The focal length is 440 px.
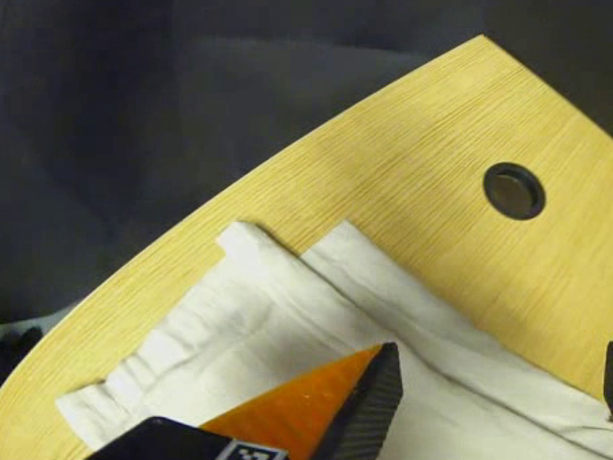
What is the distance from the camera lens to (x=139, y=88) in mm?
460

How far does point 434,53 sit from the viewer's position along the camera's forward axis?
43.5cm

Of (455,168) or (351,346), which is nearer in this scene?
(351,346)

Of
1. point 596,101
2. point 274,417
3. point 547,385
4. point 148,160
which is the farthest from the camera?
point 148,160

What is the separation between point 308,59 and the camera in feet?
1.52

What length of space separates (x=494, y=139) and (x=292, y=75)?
0.25m

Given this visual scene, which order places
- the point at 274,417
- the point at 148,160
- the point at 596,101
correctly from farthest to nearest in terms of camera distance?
the point at 148,160 > the point at 596,101 > the point at 274,417

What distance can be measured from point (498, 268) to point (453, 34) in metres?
0.30

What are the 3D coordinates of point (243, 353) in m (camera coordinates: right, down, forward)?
(-0.046, 0.087, 0.268)

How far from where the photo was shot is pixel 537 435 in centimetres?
24.2

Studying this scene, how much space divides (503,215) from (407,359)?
6.35 inches

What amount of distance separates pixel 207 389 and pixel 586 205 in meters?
0.36

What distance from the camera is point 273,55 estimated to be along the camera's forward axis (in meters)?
0.46

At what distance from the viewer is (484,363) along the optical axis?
270 mm

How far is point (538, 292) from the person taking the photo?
29.7 centimetres

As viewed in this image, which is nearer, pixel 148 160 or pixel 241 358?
pixel 241 358

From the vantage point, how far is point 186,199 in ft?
2.21

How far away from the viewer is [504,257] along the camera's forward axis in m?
0.31

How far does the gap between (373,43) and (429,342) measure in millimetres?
358

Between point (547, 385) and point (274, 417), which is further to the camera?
point (547, 385)

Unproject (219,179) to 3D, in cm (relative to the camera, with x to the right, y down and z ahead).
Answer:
(-13.3, -7.8, 63.3)

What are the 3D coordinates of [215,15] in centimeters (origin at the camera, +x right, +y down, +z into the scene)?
(-12.1, -24.2, 40.6)

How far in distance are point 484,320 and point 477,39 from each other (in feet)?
1.21
